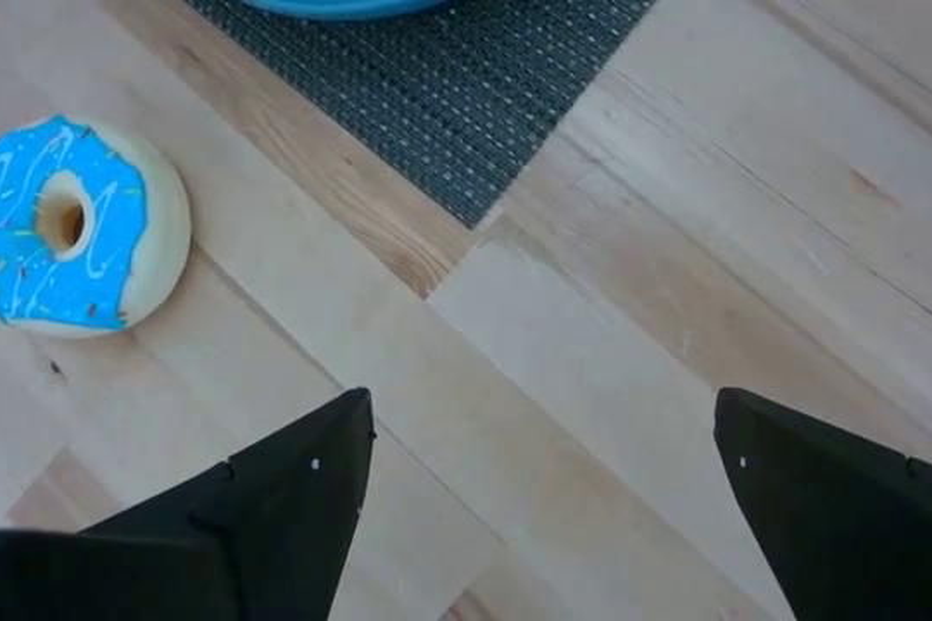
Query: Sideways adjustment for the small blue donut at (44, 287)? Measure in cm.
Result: Left by 16.7 centimetres
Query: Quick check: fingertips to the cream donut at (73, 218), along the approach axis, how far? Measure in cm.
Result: About 11.4 centimetres
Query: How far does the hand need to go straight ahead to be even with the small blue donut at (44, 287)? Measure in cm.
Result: About 8.9 centimetres
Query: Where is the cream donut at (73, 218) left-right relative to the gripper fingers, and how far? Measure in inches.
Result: Left by 6.7 inches
